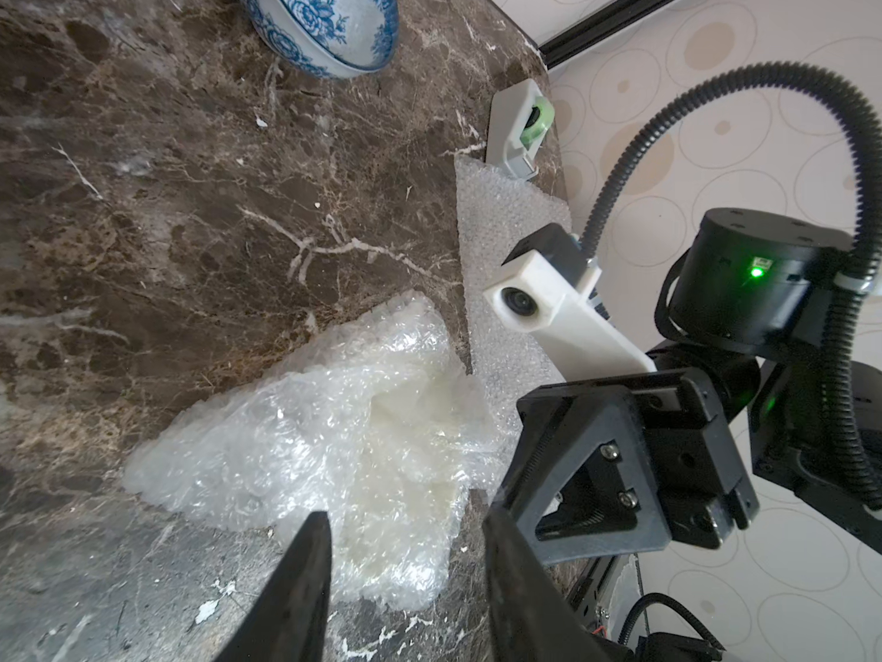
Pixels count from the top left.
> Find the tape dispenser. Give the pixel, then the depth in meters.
(519, 133), 0.452 m
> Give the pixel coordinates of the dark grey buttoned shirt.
not found
